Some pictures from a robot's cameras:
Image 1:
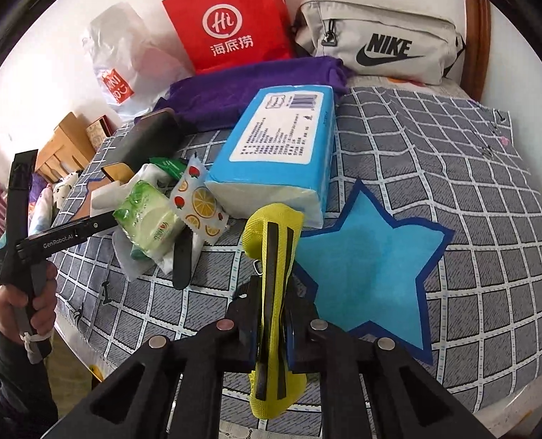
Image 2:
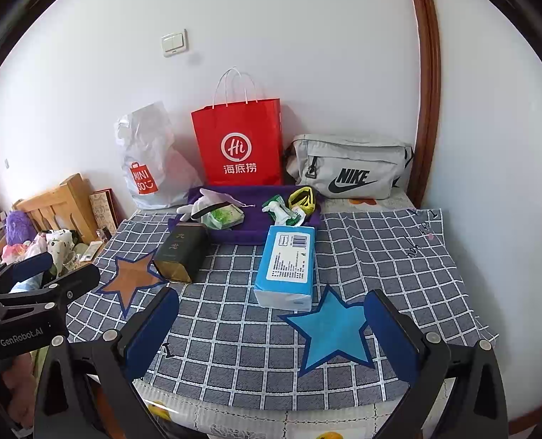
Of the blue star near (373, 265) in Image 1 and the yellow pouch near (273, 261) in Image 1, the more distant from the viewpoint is the blue star.
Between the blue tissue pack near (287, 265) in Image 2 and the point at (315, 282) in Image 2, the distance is 7 cm.
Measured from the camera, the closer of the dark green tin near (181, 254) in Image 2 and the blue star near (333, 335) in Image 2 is the blue star.
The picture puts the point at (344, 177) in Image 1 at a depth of 20 cm.
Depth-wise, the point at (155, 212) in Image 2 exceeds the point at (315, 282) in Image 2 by 24 cm.
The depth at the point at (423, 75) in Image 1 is 29 cm.
